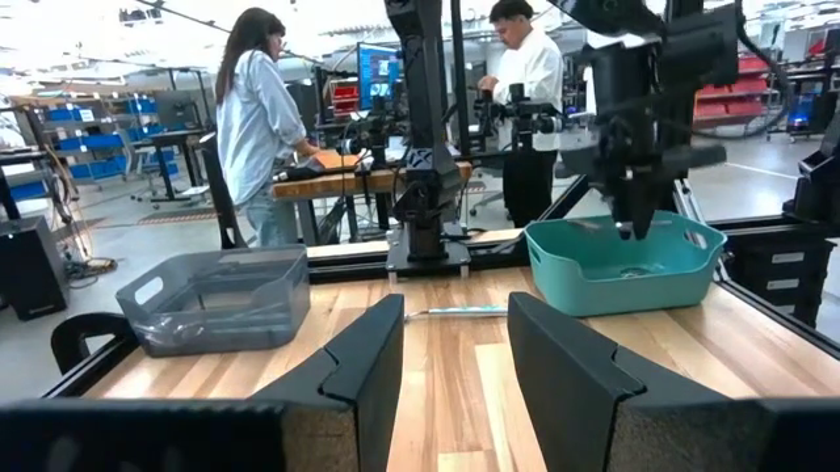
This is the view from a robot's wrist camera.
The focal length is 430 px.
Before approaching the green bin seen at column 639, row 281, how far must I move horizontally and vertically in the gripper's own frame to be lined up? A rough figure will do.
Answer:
23 centimetres right, 15 centimetres down
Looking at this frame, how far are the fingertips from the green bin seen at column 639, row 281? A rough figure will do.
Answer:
42 centimetres
